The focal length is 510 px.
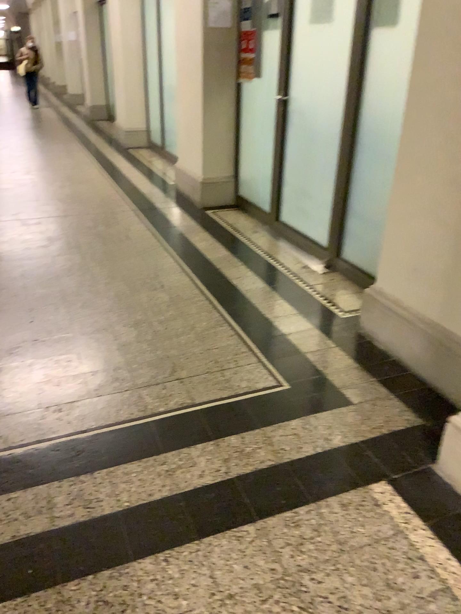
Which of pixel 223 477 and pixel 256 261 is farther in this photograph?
pixel 256 261

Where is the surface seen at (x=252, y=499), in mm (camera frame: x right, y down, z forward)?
(75, 661, 1697)

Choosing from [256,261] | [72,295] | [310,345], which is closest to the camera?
[310,345]

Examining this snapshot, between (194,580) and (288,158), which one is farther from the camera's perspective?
(288,158)

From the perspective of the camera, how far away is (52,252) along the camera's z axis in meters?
3.82

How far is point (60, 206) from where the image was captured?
193 inches

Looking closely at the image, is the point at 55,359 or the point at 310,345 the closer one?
the point at 55,359

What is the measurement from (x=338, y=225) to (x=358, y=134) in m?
0.60

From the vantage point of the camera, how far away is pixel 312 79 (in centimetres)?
354

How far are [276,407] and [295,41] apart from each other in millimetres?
2808

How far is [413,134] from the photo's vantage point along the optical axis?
218 cm

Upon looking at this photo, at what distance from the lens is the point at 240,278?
3.36 m

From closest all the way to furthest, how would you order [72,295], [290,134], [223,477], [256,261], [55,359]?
[223,477]
[55,359]
[72,295]
[256,261]
[290,134]

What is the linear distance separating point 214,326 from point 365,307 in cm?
81

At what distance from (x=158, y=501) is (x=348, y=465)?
0.68 metres

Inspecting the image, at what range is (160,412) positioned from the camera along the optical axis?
2094 mm

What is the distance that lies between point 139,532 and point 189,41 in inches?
169

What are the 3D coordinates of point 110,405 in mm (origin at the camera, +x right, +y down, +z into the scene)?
(-498, 440, 2133)

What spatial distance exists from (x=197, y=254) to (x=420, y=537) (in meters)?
2.59

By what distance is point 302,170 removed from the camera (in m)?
3.85

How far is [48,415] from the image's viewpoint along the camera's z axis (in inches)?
81.4

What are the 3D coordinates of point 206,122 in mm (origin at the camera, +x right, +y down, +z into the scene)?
(-212, -1640, 4695)

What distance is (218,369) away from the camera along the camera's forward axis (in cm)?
239
